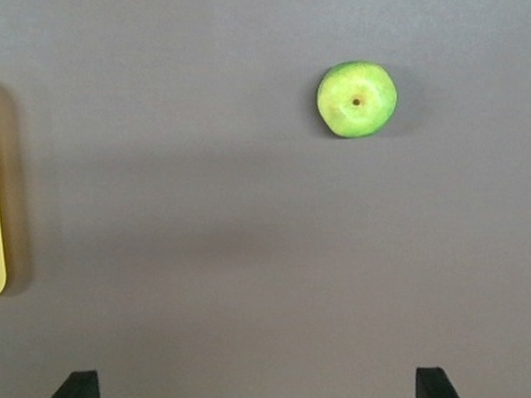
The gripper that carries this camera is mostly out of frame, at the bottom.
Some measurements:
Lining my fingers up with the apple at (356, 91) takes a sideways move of 7.6 centimeters right.
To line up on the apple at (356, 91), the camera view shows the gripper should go up.
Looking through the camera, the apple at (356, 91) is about 53.1 centimeters away.
